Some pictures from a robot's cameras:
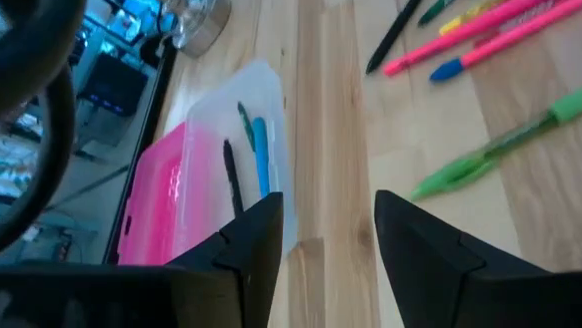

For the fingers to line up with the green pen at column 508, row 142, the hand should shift 11.5 cm right.
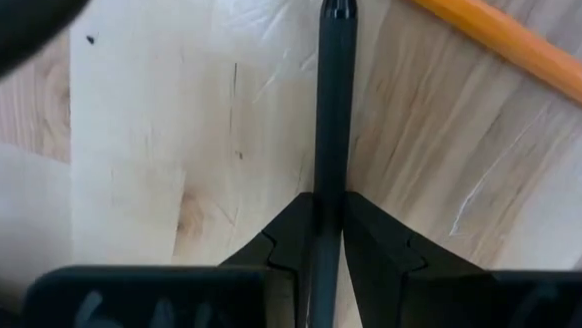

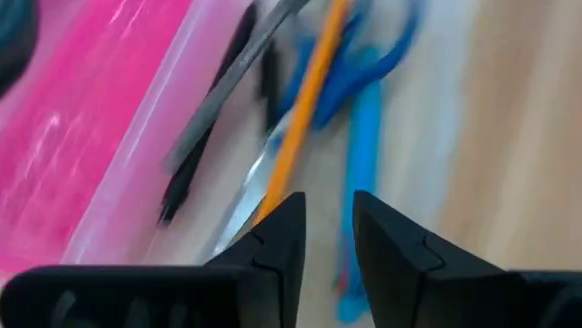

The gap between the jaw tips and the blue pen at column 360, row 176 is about 3.9 cm.
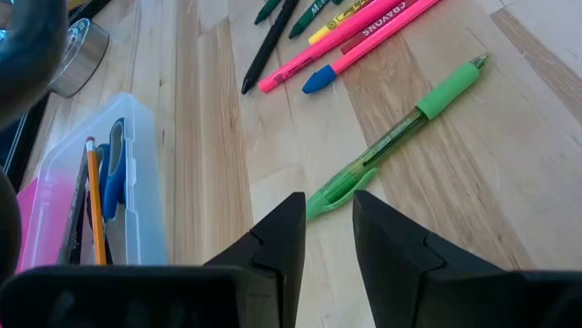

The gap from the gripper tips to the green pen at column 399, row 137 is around 8.2 cm.
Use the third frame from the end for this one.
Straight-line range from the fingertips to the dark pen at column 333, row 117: 3.4 cm.
